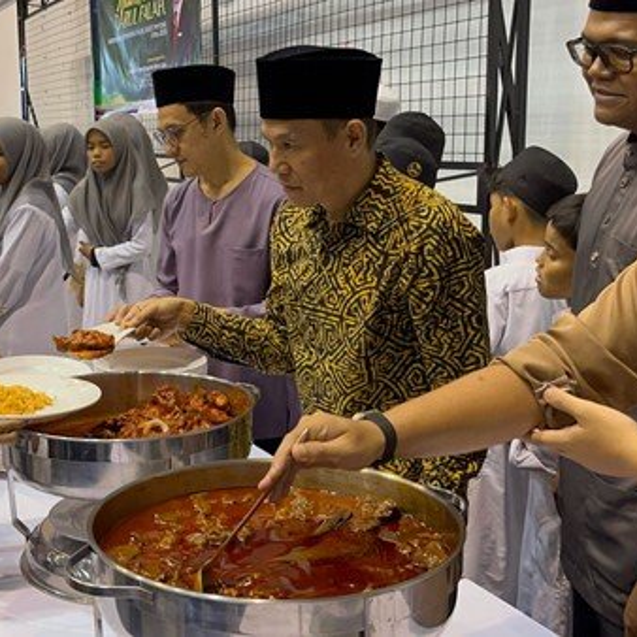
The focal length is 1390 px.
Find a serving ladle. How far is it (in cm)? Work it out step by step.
Position in the image: (245, 517)
Edges: (195, 590), (308, 430)
Size in pixels = sqrt((308 - 195)**2 + (590 - 430)**2) = 196 px
Real size ~ 22.7 cm
Depth = focal length * real size / size in pixels = 1390 * 22.7 / 196 = 161.0 cm
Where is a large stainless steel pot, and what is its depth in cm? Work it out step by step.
Position in the image: (127, 455)
Edges: (12, 466), (253, 406)
Size in pixels = sqrt((253 - 12)**2 + (466 - 406)**2) = 248 px
Real size ~ 35.1 cm
Depth = focal length * real size / size in pixels = 1390 * 35.1 / 248 = 196.7 cm
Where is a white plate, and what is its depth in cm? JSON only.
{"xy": [34, 381], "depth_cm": 233.6}
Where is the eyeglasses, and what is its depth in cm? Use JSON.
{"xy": [609, 53], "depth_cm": 215.2}
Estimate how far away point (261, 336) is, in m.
2.558
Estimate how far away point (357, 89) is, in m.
2.319
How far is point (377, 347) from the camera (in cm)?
224.8
